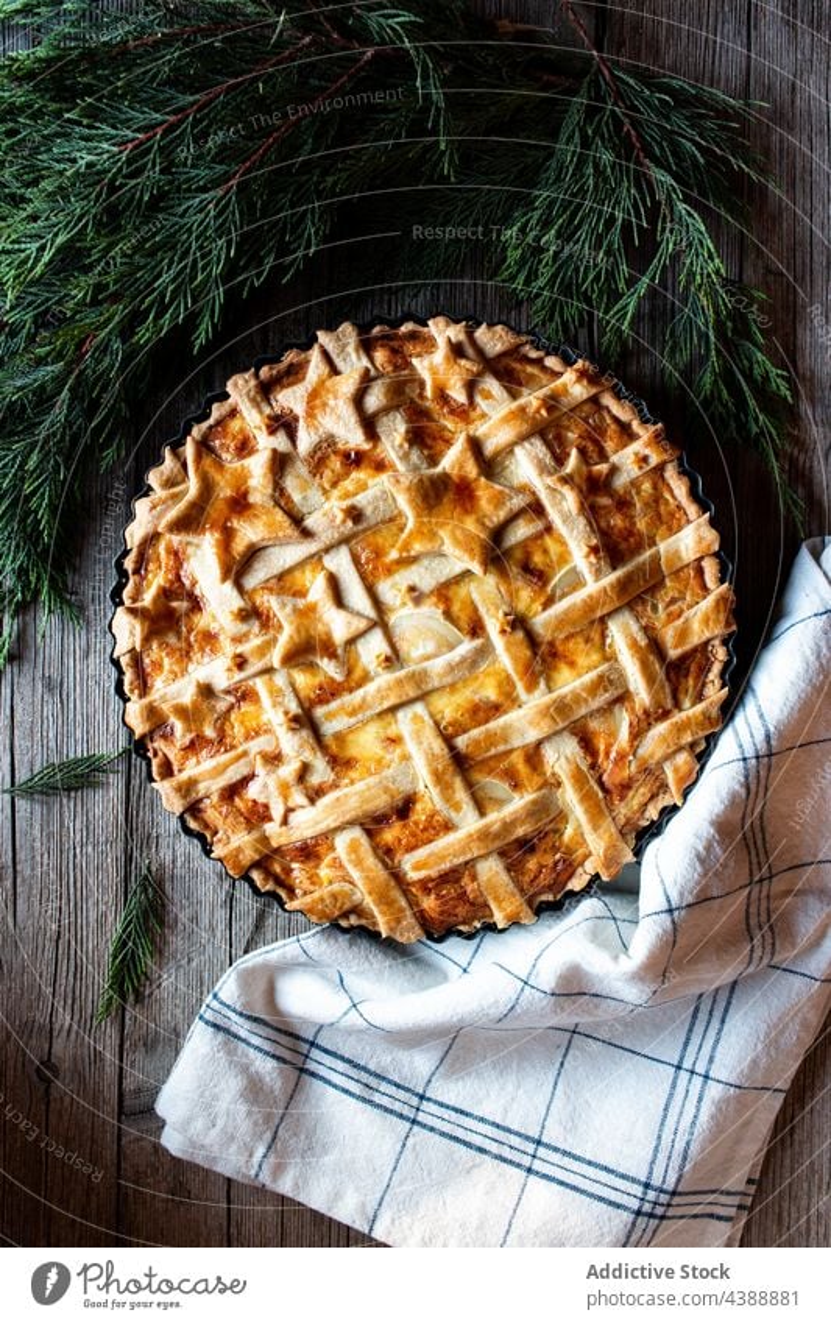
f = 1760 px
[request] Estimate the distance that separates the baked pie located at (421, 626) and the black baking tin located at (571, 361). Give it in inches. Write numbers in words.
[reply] Six inches.
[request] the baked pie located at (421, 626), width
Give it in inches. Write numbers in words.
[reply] Eleven inches.
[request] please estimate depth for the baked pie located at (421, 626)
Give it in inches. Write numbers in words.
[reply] Thirty-one inches.
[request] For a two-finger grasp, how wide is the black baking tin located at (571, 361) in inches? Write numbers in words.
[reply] Eleven inches.
